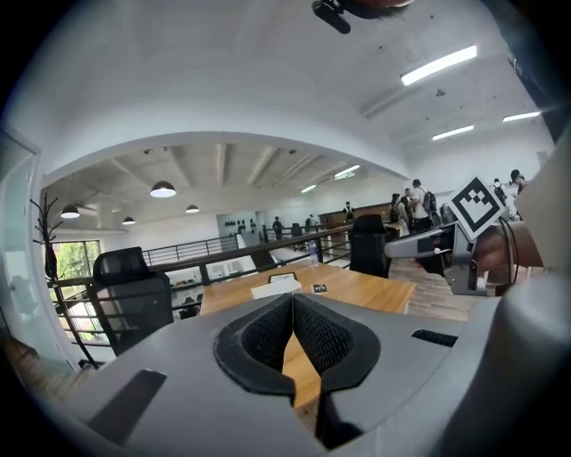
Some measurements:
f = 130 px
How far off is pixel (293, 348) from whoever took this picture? It's about 1.2 ft away.
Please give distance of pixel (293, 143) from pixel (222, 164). approx 11.8 ft
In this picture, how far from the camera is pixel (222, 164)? I'd say 13.4 ft.
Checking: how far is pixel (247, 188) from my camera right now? 19.5 ft, roughly.
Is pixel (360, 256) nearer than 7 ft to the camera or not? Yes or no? Yes.
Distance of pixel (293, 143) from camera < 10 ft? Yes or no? Yes.
